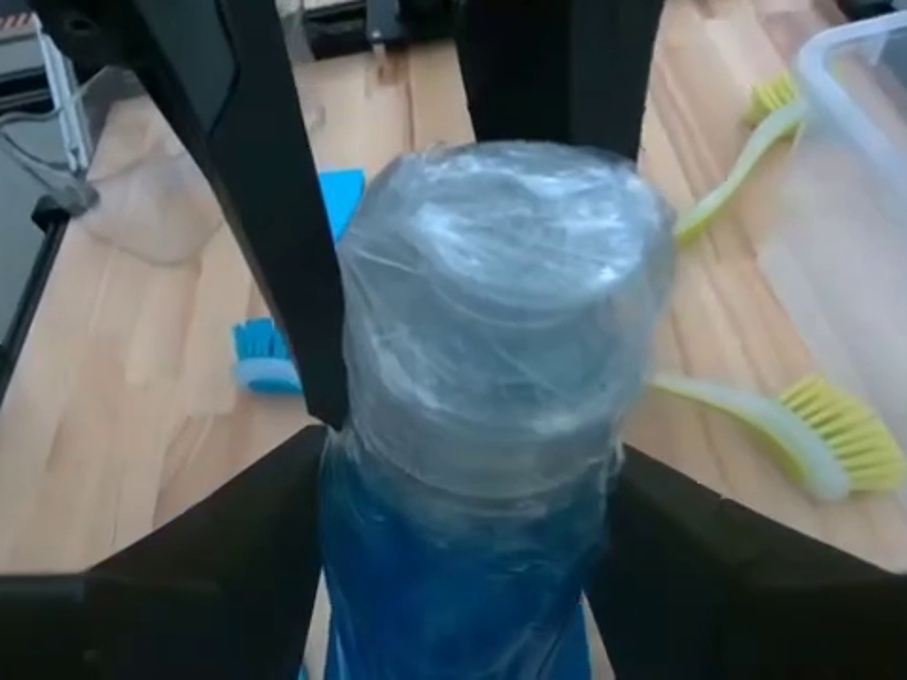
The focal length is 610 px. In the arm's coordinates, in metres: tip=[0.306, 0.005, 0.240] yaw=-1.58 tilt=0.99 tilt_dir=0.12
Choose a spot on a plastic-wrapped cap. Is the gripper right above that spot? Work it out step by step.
Plastic-wrapped cap: pixel (505, 246)
Spot straight below the gripper: (448, 447)
Error right in the picture ≈ 0.012 m
Error up in the picture ≈ 0.002 m
Picture right, in the arm's axes = (cos(yaw), sin(yaw)) = (cos(-1.58), sin(-1.58)) = (-0.009, -1.000)
Picture up, in the arm's axes = (-sin(yaw), cos(yaw)) = (1.000, -0.009)
Move = error right · picture right + error up · picture up = 0.012 · (-0.009, -1.000) + 0.002 · (1.000, -0.009) = (0.002, -0.012) m
New position = tip + move = (0.306, 0.005) + (0.002, -0.012) = (0.308, -0.007) m
Length of the move = √(0.002² + (-0.012)²) = 0.012 m
Lined up (within 0.02 m)? 0.012 < 0.02, so yes
